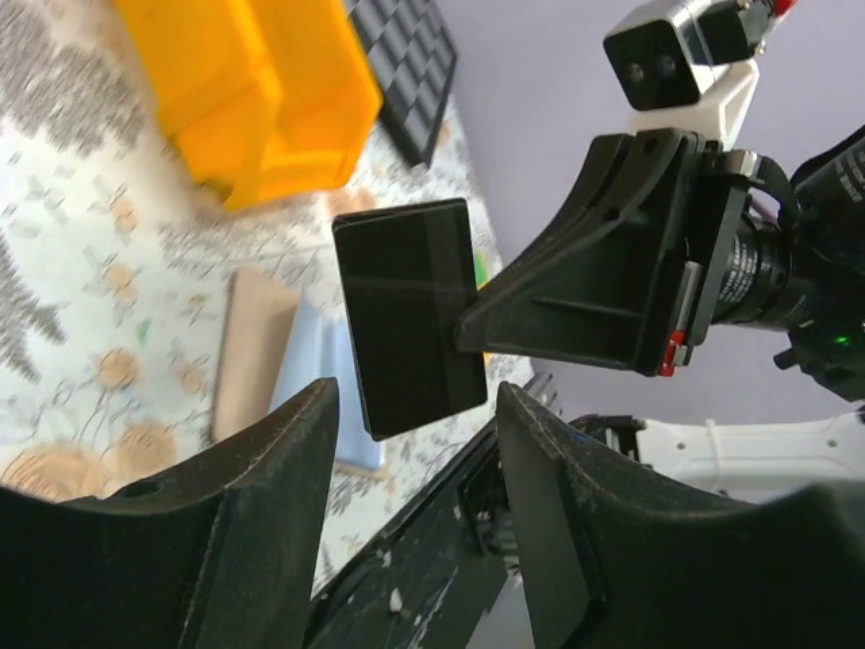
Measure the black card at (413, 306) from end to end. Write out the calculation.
Real size ≈ 8.5 cm
Endpoints: (398, 209), (432, 421)
Size in pixels = √((432 - 398)² + (421 - 209)²) = 215 px
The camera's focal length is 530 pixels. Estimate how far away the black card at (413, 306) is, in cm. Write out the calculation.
Distance from the camera = focal length · real size / size in pixels = 530 · 8.5 / 215 = 21.0 cm
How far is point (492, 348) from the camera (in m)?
0.215
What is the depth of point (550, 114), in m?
0.743
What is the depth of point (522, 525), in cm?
11.1
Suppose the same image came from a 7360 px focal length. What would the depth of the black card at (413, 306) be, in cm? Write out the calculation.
Distance from the camera = focal length · real size / size in pixels = 7360 · 8.5 / 215 = 291.0 cm
